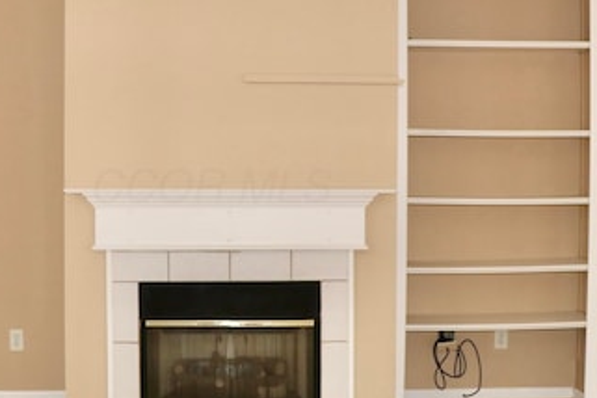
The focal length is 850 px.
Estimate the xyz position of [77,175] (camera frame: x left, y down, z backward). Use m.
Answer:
(1.03, -0.11, -3.87)

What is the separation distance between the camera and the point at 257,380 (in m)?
4.06

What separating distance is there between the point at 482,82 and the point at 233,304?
1.76 meters

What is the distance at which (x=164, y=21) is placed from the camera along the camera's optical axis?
3.89 meters

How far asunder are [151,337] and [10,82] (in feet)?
5.12

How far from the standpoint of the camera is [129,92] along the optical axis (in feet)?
12.7

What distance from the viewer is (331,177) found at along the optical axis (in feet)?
13.1

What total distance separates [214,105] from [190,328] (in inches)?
41.5

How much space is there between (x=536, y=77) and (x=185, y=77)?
6.21 ft

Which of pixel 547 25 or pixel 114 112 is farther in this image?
pixel 547 25

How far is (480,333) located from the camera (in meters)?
4.69

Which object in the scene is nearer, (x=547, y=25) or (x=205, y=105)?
(x=205, y=105)

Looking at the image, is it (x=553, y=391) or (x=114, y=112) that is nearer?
(x=114, y=112)

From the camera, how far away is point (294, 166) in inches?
157

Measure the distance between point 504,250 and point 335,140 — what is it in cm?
124

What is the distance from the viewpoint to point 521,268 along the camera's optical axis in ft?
14.1

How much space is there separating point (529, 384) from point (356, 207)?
157 cm

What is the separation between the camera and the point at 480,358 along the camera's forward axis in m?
4.68

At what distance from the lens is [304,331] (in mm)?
4054

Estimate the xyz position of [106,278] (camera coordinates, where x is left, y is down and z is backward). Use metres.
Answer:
(0.90, 0.37, -3.96)

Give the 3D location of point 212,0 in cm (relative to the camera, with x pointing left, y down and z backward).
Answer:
(40, -92, -391)
